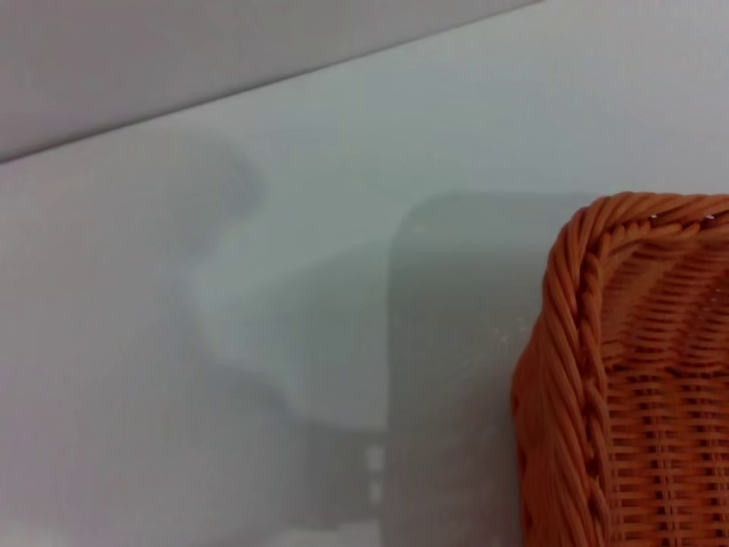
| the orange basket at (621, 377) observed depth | 260 millimetres. |
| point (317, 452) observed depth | 251 millimetres. |
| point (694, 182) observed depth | 318 millimetres. |
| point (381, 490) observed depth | 252 millimetres. |
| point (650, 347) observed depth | 258 millimetres. |
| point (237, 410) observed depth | 249 millimetres. |
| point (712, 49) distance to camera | 342 millimetres. |
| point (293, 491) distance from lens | 245 millimetres. |
